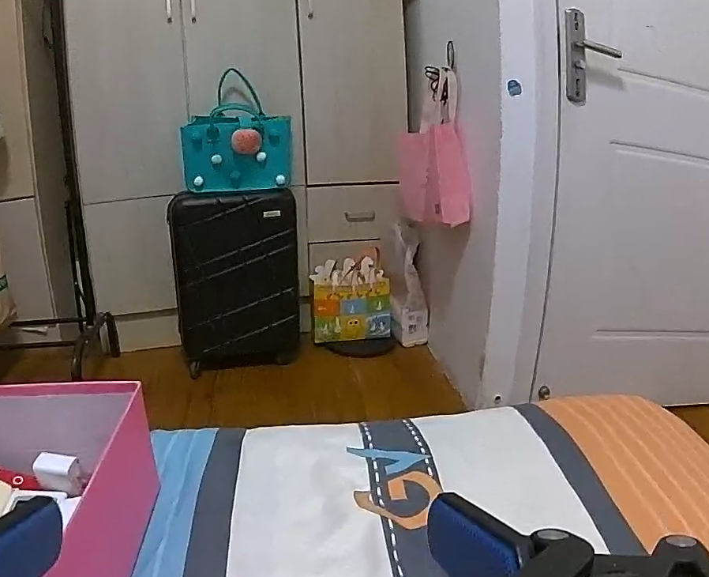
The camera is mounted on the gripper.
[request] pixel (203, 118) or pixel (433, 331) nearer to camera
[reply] pixel (203, 118)
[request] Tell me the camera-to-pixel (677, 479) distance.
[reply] about 1.6 ft
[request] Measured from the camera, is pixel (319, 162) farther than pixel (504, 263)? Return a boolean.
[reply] true
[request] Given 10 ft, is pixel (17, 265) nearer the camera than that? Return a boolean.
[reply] true
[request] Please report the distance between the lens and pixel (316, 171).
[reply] about 6.2 ft
